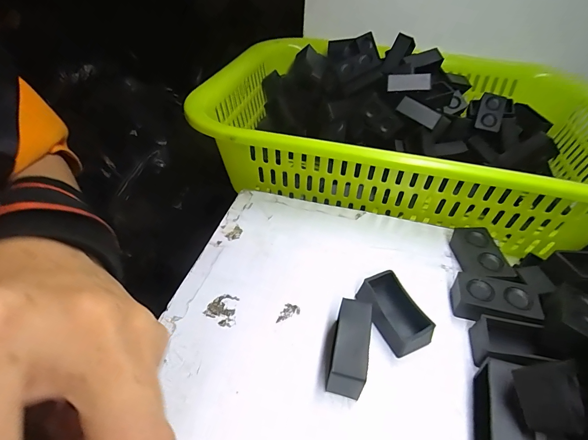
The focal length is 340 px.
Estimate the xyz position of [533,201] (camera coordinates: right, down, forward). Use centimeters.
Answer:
(16.2, -1.3, 23.0)

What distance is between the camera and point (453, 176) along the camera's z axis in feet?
0.709

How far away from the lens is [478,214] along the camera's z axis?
254 millimetres

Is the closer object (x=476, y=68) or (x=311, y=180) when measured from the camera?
(x=311, y=180)

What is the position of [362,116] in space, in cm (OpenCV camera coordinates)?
(6.8, -10.3, 33.8)

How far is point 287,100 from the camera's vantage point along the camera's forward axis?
35.7cm

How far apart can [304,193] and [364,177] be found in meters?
0.054

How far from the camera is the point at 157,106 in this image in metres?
1.131

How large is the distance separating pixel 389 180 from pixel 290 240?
0.086m

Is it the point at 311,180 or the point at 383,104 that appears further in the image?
the point at 383,104

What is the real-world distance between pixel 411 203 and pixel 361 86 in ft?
0.480

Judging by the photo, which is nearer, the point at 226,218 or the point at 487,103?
the point at 226,218

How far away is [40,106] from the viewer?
10.25 inches

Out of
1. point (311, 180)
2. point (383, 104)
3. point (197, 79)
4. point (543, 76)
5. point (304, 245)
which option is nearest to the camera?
point (304, 245)

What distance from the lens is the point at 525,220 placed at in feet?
0.807

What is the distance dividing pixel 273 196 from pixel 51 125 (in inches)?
7.23

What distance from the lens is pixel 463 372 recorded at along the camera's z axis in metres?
0.174

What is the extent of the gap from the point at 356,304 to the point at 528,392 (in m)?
0.077

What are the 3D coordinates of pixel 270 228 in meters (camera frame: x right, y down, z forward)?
(-0.017, 0.006, 0.246)

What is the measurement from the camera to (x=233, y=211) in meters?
0.259

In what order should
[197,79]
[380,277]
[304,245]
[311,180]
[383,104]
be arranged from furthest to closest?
[197,79] > [383,104] > [311,180] > [304,245] > [380,277]

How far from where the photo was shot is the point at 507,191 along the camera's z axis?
23.0 centimetres

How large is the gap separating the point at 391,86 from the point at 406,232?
0.149 meters
